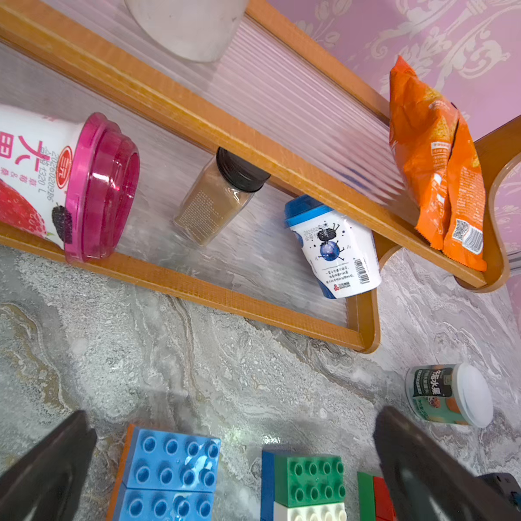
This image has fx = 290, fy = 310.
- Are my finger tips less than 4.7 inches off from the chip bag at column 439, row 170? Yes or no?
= no
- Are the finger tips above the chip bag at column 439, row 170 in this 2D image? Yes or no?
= no
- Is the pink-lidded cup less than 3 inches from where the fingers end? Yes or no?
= no
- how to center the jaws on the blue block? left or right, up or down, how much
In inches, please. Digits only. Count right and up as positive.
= -1.8, -4.9
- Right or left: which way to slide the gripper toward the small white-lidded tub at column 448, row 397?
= right
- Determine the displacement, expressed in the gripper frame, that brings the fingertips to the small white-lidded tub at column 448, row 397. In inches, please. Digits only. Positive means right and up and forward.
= 10.2, -8.5, 7.2
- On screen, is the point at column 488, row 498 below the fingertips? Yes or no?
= yes
